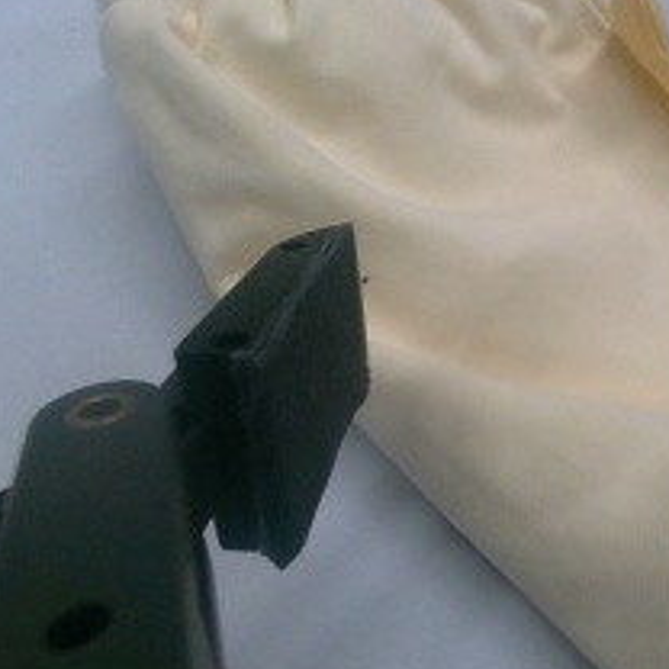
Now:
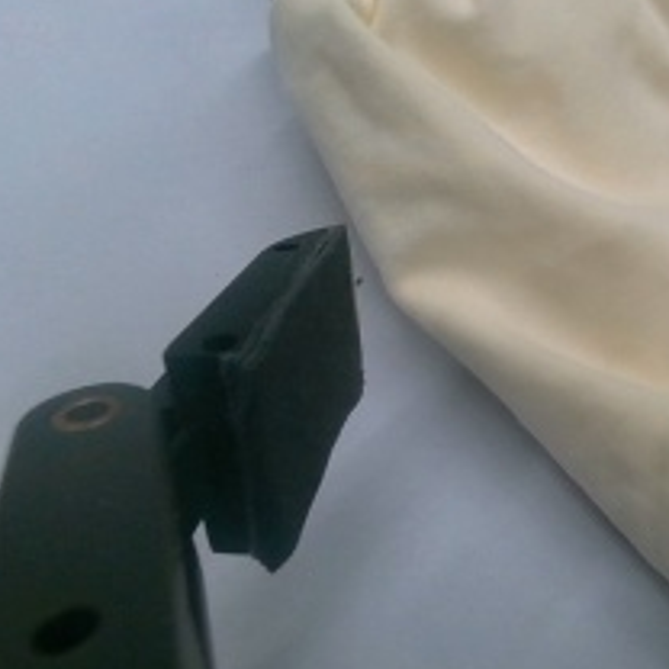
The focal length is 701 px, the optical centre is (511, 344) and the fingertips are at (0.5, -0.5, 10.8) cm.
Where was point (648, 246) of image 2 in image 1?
[472, 252]
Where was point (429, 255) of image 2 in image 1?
[247, 257]
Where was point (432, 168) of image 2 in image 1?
[248, 176]
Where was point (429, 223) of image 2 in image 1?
[248, 224]
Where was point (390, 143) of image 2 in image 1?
[208, 152]
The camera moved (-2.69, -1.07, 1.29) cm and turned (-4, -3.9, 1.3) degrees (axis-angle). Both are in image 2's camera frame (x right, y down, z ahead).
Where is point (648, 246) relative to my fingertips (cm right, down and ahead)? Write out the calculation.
Match in image 1: (472, 252)
Lens distortion: small
Corrected for the turn = (472, 252) rotated by (4, 3.9, -1.3) degrees = (517, 202)
Shift in x = 517 - 648 = -131 px
Pixels from centre = 517 - 511 = 6 px
Depth = (focal length * move right - pixels from centre * move ahead) / shift = (701 * (-2.69) - 6 * 1.29) / (-131) = (-1885.69 - 7.74) / (-131) = -1893.43 / (-131) = 14.5 cm
Right of the camera = (x - centre x) * depth / focal length = (648 - 511) * 14.5 / 701 = 2.8 cm
Down from the camera = (y - centre y) * depth / focal length = (246 - 344) * 14.5 / 701 = -2.0 cm
Offset = (right, down, depth) - fingertips = (2.8, -2.0, 14.5) - (0.5, -0.5, 10.8) = (2.3, -1.5, 3.7) cm
Between the fingers? no
